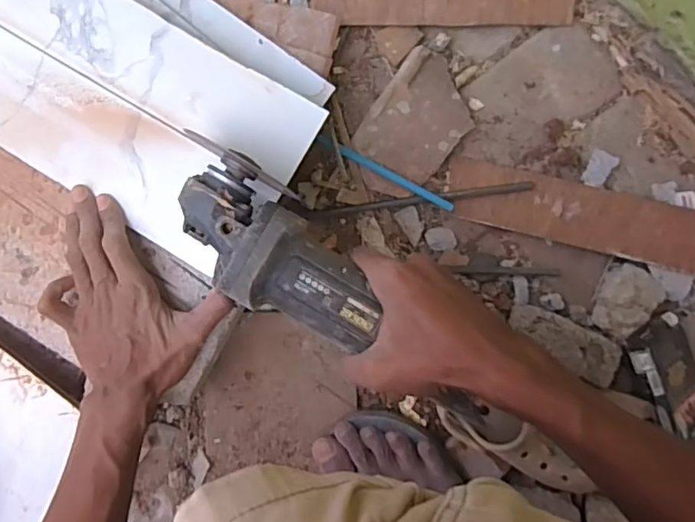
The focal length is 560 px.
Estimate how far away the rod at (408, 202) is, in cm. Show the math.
Edge pixels: (309, 215), (533, 187)
Real size ≈ 22.6 cm
Apparent size = √((533 - 309)² + (215 - 187)²) = 226 px
Distance = focal length × real size / apparent size = 560 × 22.6 / 226 = 56.0 cm
